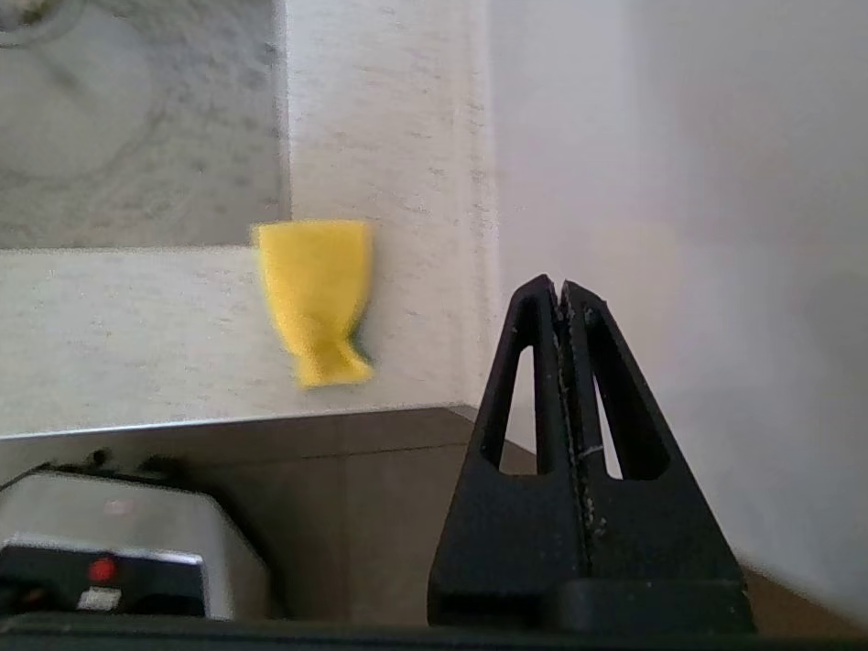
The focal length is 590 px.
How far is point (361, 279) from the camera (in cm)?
35.0
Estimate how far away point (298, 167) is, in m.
0.36
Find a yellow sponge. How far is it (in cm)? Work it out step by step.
Location: (313, 251)
Edge pixels: (311, 221), (326, 384)
Size in pixels = √((326 - 311)² + (384 - 221)²) = 164 px
Actual size ≈ 9.8 cm
Distance from the camera = focal length × actual size / size in pixels = 590 × 9.8 / 164 = 35.3 cm
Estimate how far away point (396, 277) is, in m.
0.36
